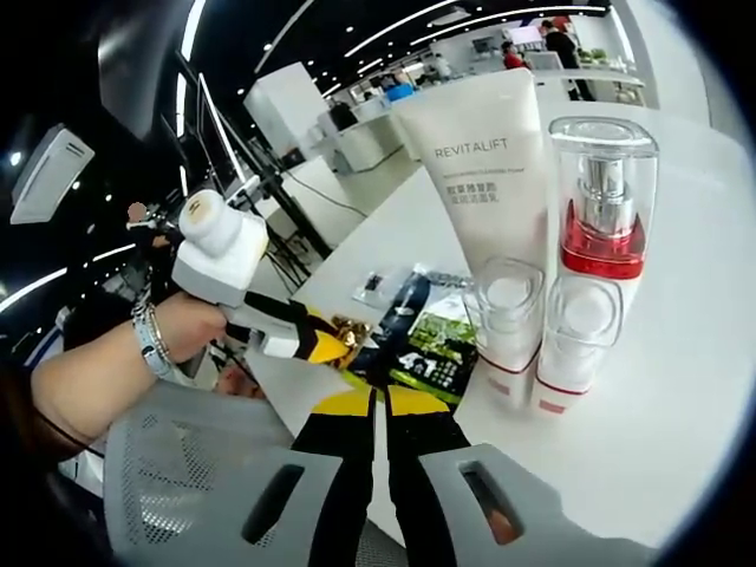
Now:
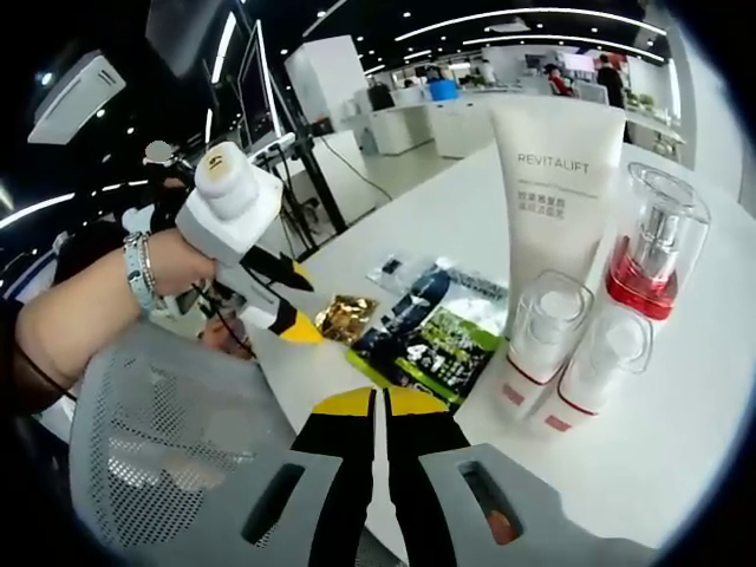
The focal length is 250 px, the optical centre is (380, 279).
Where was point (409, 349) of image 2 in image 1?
[401, 359]
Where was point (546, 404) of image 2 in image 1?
[534, 390]
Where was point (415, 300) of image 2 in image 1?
[399, 311]
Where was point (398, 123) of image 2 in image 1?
[366, 137]
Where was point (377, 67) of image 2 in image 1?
[333, 87]
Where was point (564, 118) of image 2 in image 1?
[467, 99]
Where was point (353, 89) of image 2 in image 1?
[315, 114]
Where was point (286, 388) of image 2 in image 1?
[296, 418]
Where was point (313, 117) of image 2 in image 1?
[282, 150]
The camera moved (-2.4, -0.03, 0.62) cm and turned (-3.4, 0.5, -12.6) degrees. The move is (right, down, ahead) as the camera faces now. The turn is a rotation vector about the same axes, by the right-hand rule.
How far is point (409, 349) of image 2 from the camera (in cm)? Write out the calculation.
Match in image 1: (401, 359)
Lens distortion: small
Without the rotation = (401, 359) rotated by (3.4, -0.5, 12.6) degrees = (382, 345)
Shift in x = 382 - 409 = -27 px
Pixels from centre = 382 - 380 = 2 px
Depth = (focal length * move right - pixels from centre * move ahead) / shift = (250 * (-2.4) - 2 * 0.62) / (-27) = (-600 - 1.24) / (-27) = -601.24 / (-27) = 22.3 cm
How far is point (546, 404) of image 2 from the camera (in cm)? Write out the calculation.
Match in image 1: (534, 390)
Lens distortion: too large to triangulate
Depth by eye: about 9.4 cm
